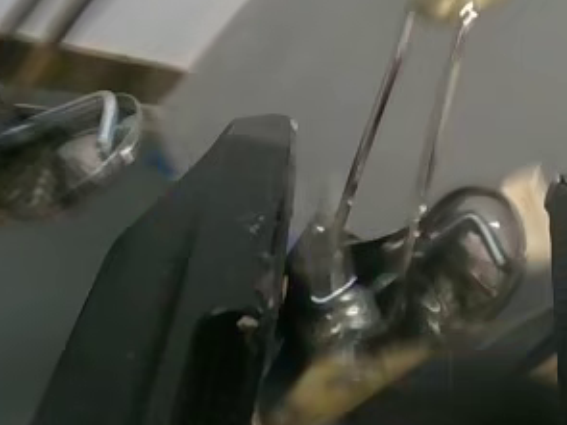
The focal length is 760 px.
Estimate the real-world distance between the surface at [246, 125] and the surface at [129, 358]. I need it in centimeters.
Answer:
3.9 centimeters.
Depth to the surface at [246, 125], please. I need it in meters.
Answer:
0.094 meters.
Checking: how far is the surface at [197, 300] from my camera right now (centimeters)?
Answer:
6.7 centimeters.
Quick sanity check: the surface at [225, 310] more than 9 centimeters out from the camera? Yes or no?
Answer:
No.
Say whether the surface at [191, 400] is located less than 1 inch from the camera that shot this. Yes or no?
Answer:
No.
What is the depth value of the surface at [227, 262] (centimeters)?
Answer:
7.1 centimeters.
